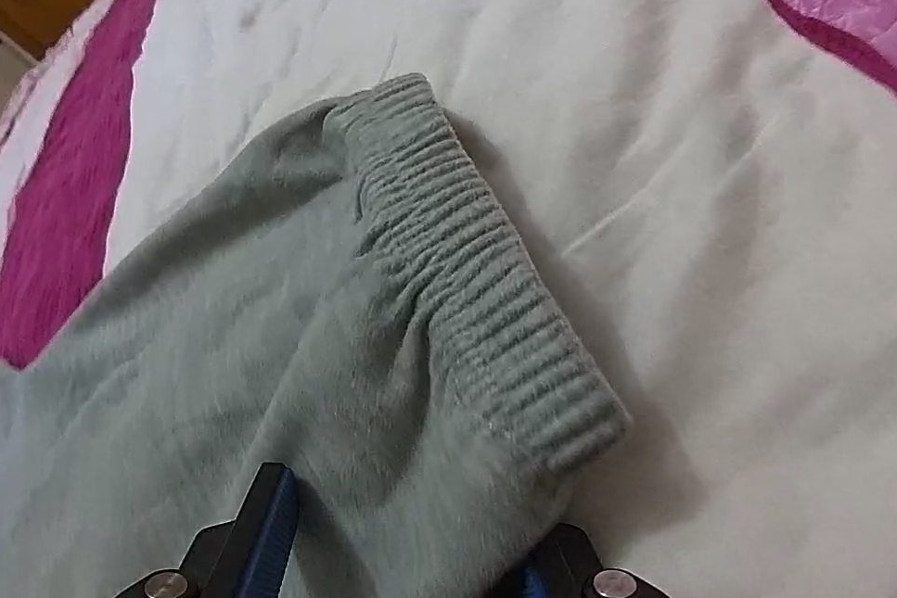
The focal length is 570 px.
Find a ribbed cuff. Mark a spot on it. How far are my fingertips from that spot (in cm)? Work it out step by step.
Where the fingertips would meet: at (405, 482), depth ~ 12.9 cm
Ribbed cuff: at (505, 346), depth ~ 10.1 cm
Forward = object depth - fingertip depth = 10.1 - 12.9 = -2.8 cm
Right of the fingertips ~ 1.8 cm
Down from the fingertips ~ -3.3 cm
Distance = sqrt(forward**2 + right**2 + down**2) = sqrt((-2.8)**2 + 1.8**2 + (-3.3)**2) = 4.7 cm
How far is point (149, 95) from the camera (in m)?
0.333
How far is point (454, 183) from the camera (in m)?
0.123
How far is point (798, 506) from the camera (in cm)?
7.5
